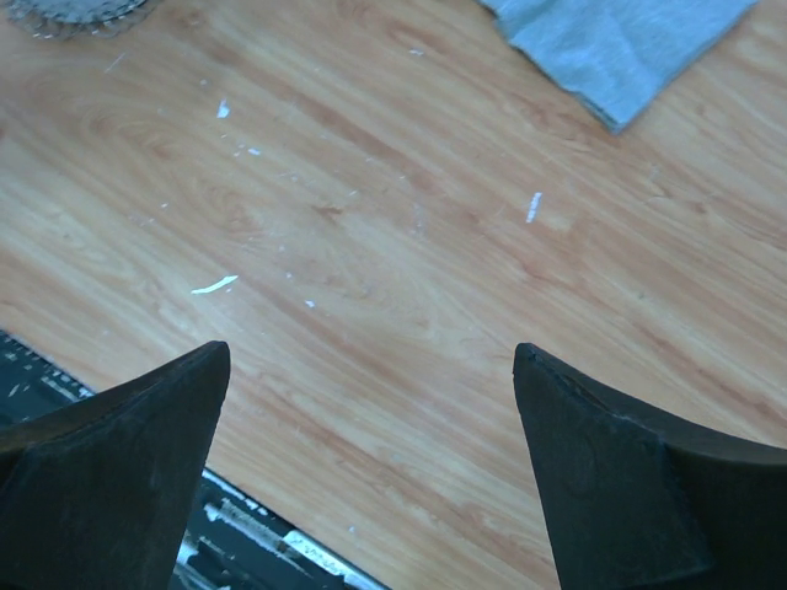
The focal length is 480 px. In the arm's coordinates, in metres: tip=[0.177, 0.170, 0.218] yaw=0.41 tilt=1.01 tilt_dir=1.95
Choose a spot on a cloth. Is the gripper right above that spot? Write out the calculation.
Cloth: pixel (610, 52)
Spot straight below the gripper: (367, 359)
Gap right in the image ≈ 0.188 m
Gap up in the image ≈ 0.238 m
Image right, in the arm's axes = (cos(yaw), sin(yaw)) = (cos(0.41), sin(0.41)) = (0.917, 0.399)
Image up, in the arm's axes = (-sin(yaw), cos(yaw)) = (-0.399, 0.917)
Move = gap right × image right + gap up × image up = 0.188 × (0.917, 0.399) + 0.238 × (-0.399, 0.917) = (0.077, 0.293) m
New position = tip + move = (0.177, 0.170) + (0.077, 0.293) = (0.254, 0.463) m
Length of the move = √(0.077² + 0.293²) = 0.303 m
Lined up (within 0.02 m)? 0.303 ≥ 0.02, so no
